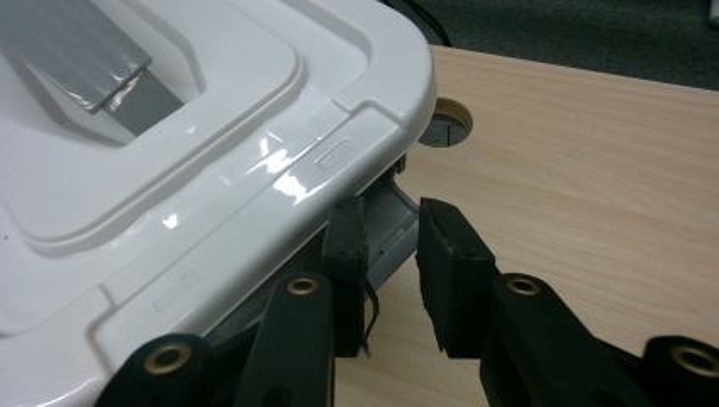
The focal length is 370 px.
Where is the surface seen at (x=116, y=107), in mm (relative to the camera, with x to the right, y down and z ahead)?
(-81, -32, 122)

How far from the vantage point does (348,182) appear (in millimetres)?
89

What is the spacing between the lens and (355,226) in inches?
3.04

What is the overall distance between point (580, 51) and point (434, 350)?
1.342 meters

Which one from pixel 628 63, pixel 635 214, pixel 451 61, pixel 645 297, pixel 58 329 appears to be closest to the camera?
pixel 58 329

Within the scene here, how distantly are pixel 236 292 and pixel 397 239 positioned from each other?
46 millimetres

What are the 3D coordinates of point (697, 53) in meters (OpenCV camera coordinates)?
(1.053, -0.465, 1.140)

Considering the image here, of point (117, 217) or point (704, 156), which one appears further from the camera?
point (704, 156)

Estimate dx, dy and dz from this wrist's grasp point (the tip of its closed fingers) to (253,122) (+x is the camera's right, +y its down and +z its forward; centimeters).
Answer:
(-4.3, -3.2, 0.6)

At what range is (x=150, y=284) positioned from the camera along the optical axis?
89mm

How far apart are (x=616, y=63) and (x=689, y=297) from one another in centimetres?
125.3

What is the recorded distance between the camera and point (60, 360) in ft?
0.264

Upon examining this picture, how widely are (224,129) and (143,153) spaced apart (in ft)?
0.088

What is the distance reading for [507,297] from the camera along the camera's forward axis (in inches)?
2.57

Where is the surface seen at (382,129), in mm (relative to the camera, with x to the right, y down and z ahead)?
(7, -21, 108)

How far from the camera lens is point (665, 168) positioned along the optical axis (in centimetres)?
23.8

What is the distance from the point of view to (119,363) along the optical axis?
0.231 feet

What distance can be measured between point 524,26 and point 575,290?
1351 mm

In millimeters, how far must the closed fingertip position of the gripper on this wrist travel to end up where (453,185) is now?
147

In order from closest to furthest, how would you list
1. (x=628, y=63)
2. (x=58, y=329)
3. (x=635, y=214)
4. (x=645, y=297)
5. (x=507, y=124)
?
(x=58, y=329)
(x=645, y=297)
(x=635, y=214)
(x=507, y=124)
(x=628, y=63)

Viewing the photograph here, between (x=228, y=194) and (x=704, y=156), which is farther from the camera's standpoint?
(x=704, y=156)

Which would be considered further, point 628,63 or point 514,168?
point 628,63

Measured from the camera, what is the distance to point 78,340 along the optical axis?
82 millimetres

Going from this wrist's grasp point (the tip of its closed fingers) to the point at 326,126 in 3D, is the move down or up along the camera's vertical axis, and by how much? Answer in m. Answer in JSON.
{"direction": "up", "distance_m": 0.030}

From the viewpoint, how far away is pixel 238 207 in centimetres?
10.0

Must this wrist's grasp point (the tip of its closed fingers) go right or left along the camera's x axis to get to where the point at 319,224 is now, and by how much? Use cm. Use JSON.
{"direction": "left", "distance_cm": 1.8}

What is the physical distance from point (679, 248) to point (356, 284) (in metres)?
0.234
